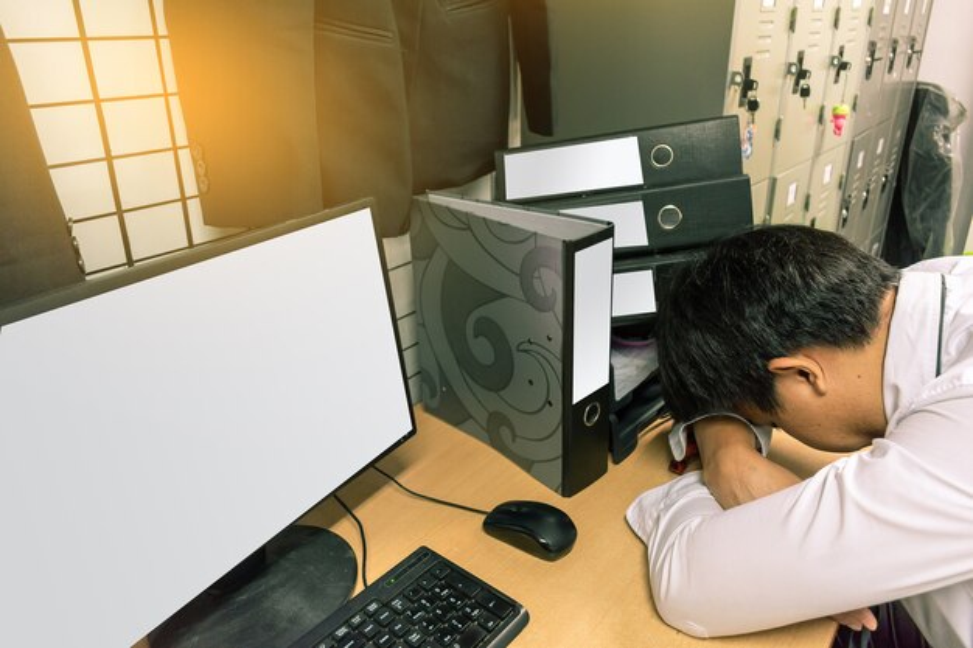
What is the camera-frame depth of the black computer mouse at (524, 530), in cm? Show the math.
Edge pixels: (488, 512), (571, 550)
Actual size across the view: about 11.6 cm
Size in pixels = sqrt((571 - 488)^2 + (550 - 512)^2) = 91 px
Focal length: about 660 px
Depth = focal length * actual size / size in pixels = 660 * 11.6 / 91 = 84.1 cm
